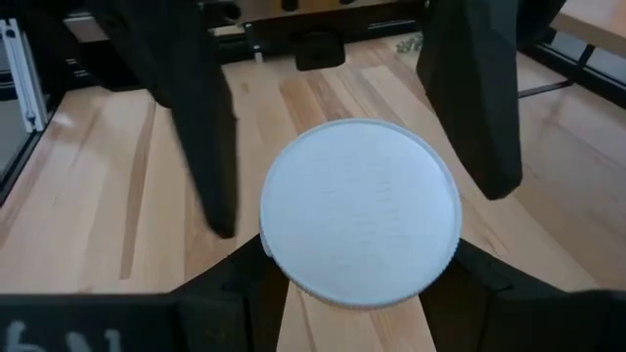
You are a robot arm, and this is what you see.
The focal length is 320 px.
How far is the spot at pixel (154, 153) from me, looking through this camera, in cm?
I'd say 37.9 cm.
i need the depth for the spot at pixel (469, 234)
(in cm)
Close to 27.7 cm.
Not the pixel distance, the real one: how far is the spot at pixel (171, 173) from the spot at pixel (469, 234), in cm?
~30.8 cm
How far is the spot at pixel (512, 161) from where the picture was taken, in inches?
It's roughly 2.9 in from the lens.
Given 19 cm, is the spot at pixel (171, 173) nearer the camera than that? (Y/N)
N
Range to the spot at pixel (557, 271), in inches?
9.8 in, roughly.
